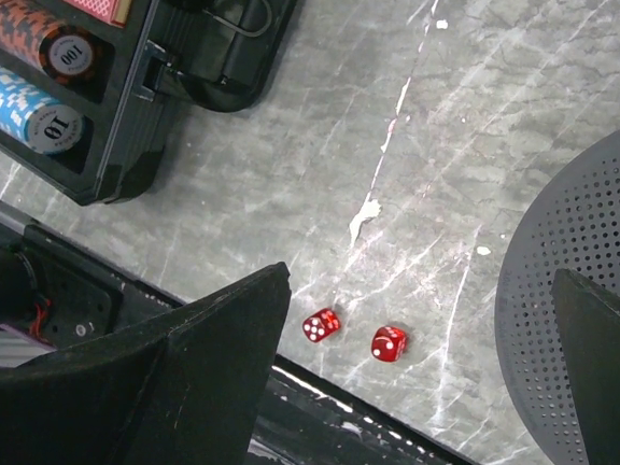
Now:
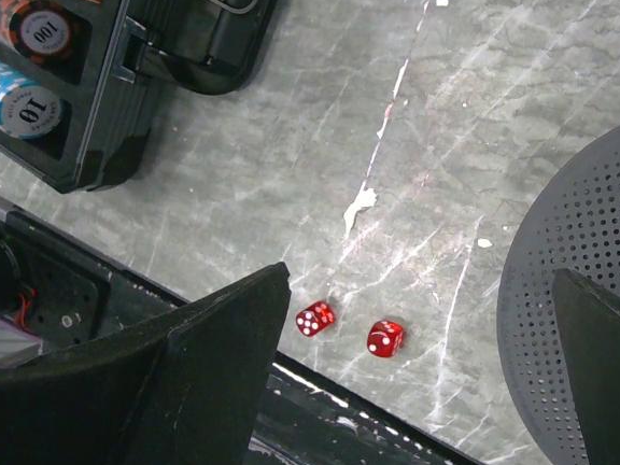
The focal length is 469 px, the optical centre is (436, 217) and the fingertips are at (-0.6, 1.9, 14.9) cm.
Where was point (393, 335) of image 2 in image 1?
[396, 340]
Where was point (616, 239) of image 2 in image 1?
[605, 242]
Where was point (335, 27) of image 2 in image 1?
[341, 48]
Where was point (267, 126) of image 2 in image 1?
[277, 141]
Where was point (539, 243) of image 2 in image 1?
[534, 247]
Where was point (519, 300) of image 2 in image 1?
[515, 301]
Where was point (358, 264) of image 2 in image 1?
[363, 272]
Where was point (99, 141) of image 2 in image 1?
[118, 156]
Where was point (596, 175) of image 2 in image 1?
[586, 183]
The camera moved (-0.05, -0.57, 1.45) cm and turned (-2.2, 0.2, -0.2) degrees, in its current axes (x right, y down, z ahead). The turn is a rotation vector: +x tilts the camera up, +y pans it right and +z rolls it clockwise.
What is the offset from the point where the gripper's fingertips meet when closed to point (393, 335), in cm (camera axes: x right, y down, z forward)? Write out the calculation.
Same point in image 1: (396, 340)
Lens distortion: small
Corrected for the turn = (396, 340) rotated by (2.2, -0.2, 0.2) degrees = (394, 321)
Parallax in y = 321 - 335 = -14 px
Pixels from centre = 321 - 217 = 104 px
Depth = (focal length * move down - pixels from centre * move ahead) / parallax = (469 * (-0.57) - 104 * 1.45) / (-14) = (-267.33 - 150.8) / (-14) = -418.13 / (-14) = 29.9 cm
Right of the camera = (x - centre x) * depth / focal length = (393 - 436) * 29.9 / 469 = -2.7 cm
Down from the camera = (y - centre y) * depth / focal length = (335 - 217) * 29.9 / 469 = 7.5 cm
From the fingertips = (right, down, depth) - fingertips = (-2.7, 7.5, 29.9) - (-0.6, 1.9, 14.9) = (-2.1, 5.6, 15.0) cm
Would closing now pinch that exact spot? no
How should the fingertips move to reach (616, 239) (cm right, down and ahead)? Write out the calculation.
Same point in image 1: (605, 242)
Lens distortion: small
Corrected for the turn = (605, 242) rotated by (2.2, -0.2, 0.2) degrees = (603, 225)
Parallax in y = 225 - 239 = -14 px
Pixels from centre = 225 - 217 = 8 px
Depth = (focal length * move down - pixels from centre * move ahead) / parallax = (469 * (-0.57) - 8 * 1.45) / (-14) = (-267.33 - 11.6) / (-14) = -278.93 / (-14) = 19.9 cm
Right of the camera = (x - centre x) * depth / focal length = (616 - 436) * 19.9 / 469 = 7.6 cm
Down from the camera = (y - centre y) * depth / focal length = (239 - 217) * 19.9 / 469 = 0.9 cm
From the fingertips = (right, down, depth) - fingertips = (7.6, 0.9, 19.9) - (-0.6, 1.9, 14.9) = (8.2, -1.0, 5.0) cm
Would closing now pinch that exact spot? no
